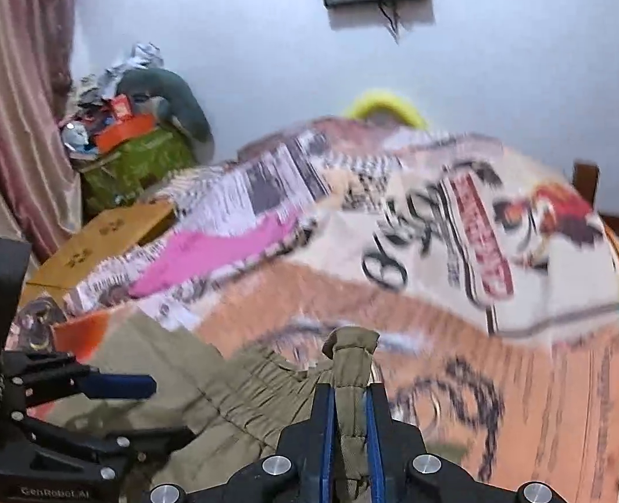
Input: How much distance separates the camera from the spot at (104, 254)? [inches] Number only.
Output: 29
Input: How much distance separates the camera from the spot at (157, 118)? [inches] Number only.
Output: 61
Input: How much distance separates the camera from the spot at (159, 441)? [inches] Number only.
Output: 6
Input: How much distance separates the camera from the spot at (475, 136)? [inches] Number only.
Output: 24
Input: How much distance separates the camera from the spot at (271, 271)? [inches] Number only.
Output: 16
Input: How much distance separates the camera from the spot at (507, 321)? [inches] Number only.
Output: 12
